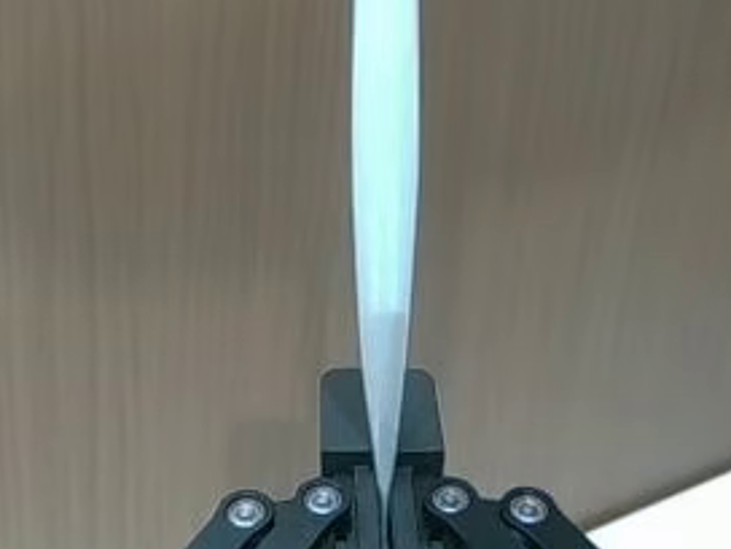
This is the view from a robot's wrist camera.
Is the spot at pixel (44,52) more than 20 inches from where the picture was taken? no
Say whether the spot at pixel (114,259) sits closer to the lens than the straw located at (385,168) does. no
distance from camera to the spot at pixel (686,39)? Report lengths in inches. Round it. 17 inches
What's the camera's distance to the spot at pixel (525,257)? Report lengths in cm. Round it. 43 centimeters
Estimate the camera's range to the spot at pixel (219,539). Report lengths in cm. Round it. 15 centimeters
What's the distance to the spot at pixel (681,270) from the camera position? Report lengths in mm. 491 millimeters
